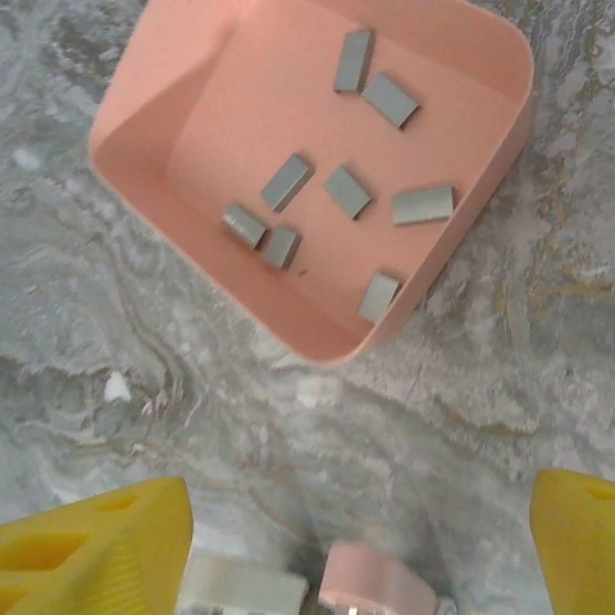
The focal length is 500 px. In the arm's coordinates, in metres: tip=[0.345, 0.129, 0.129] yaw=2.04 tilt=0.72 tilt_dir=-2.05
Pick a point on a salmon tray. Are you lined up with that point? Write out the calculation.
Salmon tray: at (136, 142)
Where the gripper would land if lowered vertically: (492, 430)
Error right in the image ≈ -0.167 m
Error up in the image ≈ 0.142 m
Image right, in the arm's axes = (cos(yaw), sin(yaw)) = (cos(2.04), sin(2.04)) = (-0.452, 0.892)
Image up, in the arm's axes = (-sin(yaw), cos(yaw)) = (-0.892, -0.452)
Move = error right · image right + error up · image up = -0.167 · (-0.452, 0.892) + 0.142 · (-0.892, -0.452) = (-0.051, -0.213) m
New position = tip + move = (0.345, 0.129) + (-0.051, -0.213) = (0.294, -0.084) m
Distance to move = √((-0.051)² + (-0.213)²) = 0.219 m
Lined up (within 0.02 m)? 0.219 ≥ 0.02, so no
